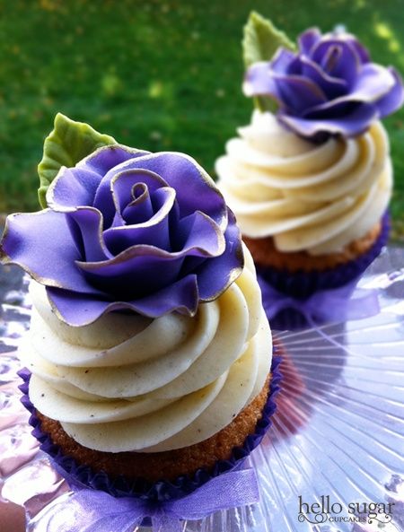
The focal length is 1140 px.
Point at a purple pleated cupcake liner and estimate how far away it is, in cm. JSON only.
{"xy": [141, 484], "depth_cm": 31.4}
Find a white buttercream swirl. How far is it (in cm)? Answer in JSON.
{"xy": [151, 370], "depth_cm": 29.7}
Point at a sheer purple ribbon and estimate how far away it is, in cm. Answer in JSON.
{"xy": [160, 513], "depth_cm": 32.3}
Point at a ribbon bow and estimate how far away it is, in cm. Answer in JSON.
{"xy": [323, 303], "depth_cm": 45.1}
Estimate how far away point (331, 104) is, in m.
0.412
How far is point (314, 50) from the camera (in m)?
0.426
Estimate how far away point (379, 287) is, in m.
0.416
